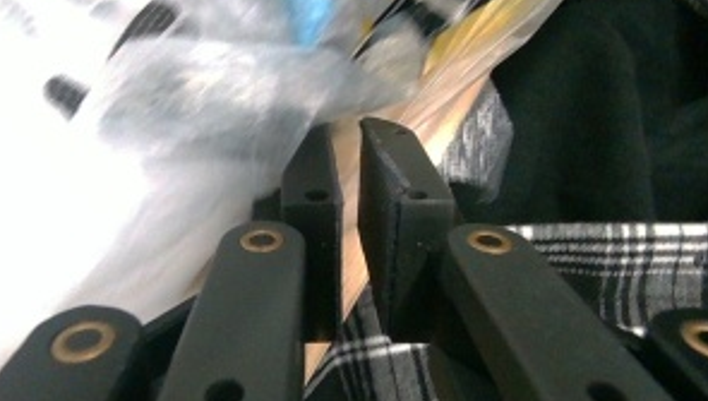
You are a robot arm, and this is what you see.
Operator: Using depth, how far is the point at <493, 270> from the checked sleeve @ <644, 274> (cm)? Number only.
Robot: 14.2
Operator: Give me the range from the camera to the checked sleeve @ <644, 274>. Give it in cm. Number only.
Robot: 18.8
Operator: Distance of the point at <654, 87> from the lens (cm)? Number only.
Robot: 25.1
